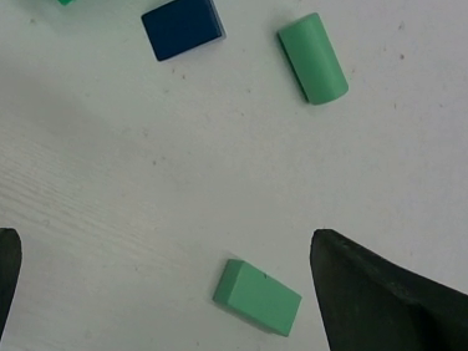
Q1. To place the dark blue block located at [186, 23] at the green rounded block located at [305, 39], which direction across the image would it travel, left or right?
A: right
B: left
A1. A: right

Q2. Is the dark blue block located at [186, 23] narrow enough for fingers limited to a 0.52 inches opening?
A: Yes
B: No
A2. B: No

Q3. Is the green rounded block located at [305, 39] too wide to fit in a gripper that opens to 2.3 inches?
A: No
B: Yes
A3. A: No

